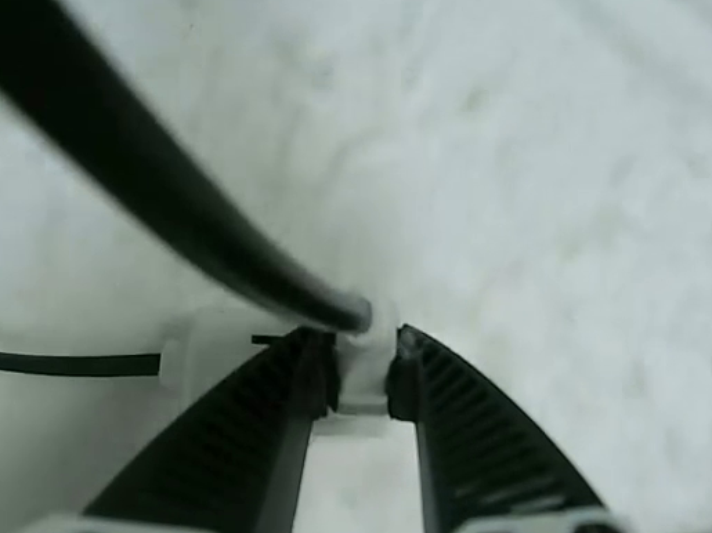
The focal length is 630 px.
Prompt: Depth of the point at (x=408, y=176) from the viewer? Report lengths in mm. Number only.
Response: 169

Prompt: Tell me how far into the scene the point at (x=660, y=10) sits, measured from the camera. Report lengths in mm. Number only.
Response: 178

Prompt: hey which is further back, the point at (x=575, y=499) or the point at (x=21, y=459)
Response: point at (x=21, y=459)

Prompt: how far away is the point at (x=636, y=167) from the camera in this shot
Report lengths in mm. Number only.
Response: 169

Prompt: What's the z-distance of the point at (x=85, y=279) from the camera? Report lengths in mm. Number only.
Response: 162

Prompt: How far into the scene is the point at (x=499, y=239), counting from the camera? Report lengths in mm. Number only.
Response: 166

